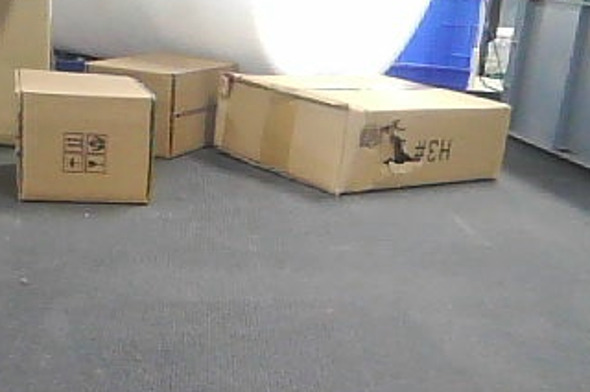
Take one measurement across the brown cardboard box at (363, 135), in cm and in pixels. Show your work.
Real size ≈ 31.5 cm
Edges: (216, 133), (504, 137)
Size in pixels = √((504 - 216)² + (137 - 133)²) = 288 px
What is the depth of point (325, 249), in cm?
73.0
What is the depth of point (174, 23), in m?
1.100
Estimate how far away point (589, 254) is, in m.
0.775
